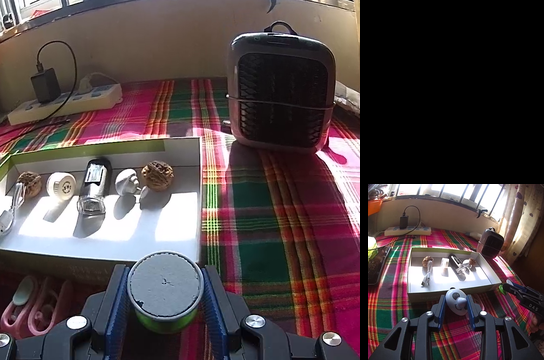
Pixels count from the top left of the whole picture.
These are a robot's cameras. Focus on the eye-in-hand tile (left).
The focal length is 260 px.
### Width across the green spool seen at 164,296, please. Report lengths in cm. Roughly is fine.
Something like 3 cm.

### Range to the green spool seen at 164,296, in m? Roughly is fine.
Around 0.11 m.

